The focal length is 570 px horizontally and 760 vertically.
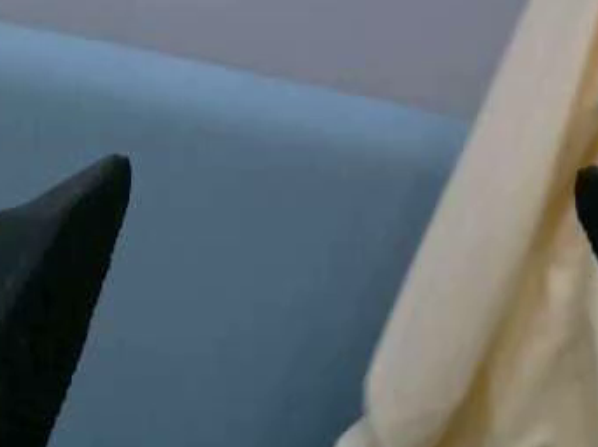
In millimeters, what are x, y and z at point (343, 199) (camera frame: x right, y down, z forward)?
(56, -23, 707)

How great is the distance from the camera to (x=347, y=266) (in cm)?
73.1

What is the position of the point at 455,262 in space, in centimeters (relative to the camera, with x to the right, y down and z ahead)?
(10.2, 1.9, 36.8)

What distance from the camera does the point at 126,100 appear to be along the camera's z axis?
602 mm

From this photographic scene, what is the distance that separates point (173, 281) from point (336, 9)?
35.0cm

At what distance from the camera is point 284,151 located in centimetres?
67.1

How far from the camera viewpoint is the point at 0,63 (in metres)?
0.556

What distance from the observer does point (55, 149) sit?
58.2 centimetres

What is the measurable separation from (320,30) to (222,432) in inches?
16.42

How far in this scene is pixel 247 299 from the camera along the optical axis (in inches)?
27.40

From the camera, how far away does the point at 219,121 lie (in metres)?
0.642

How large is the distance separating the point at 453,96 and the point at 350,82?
17.1cm

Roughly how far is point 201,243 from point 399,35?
0.366m

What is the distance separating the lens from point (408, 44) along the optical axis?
0.811 metres

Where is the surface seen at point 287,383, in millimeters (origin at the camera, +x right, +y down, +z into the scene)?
(-14, 154, 744)

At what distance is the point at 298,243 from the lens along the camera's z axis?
0.701m

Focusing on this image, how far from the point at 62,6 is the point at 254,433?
1.512ft

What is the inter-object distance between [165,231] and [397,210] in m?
0.294
